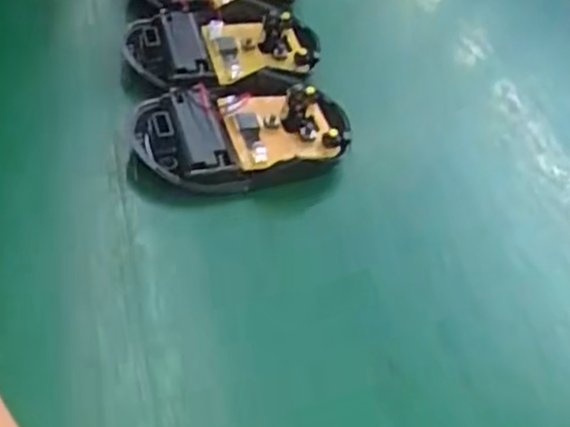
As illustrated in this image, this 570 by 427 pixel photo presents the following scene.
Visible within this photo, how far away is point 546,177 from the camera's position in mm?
334

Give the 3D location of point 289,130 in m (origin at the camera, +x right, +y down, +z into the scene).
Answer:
(0.002, -0.037, 0.317)

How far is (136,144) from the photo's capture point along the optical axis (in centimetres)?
29.2

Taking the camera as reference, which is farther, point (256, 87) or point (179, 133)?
point (256, 87)

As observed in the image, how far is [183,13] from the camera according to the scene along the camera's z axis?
362 mm

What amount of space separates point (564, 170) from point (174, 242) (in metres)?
0.19

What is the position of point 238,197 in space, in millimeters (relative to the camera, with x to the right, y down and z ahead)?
(-20, -7, 293)

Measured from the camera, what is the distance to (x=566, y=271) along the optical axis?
0.982ft

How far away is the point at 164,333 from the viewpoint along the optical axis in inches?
9.70

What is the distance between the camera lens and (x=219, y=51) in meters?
0.35

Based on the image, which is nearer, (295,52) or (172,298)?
(172,298)

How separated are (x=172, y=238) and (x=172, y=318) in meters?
0.04

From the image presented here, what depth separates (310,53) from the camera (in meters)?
0.35

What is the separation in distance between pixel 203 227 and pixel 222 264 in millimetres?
20

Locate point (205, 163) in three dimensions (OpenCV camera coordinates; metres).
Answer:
(-0.033, -0.020, 0.286)

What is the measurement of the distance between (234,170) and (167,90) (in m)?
0.05

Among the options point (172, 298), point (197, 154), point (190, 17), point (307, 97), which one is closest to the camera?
point (172, 298)

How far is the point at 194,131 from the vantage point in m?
0.30

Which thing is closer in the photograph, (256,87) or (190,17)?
(256,87)

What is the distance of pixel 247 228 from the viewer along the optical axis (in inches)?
11.25

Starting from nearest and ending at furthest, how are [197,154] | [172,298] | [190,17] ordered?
1. [172,298]
2. [197,154]
3. [190,17]

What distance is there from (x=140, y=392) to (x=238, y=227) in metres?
0.08

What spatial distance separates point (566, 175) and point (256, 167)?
14.5cm
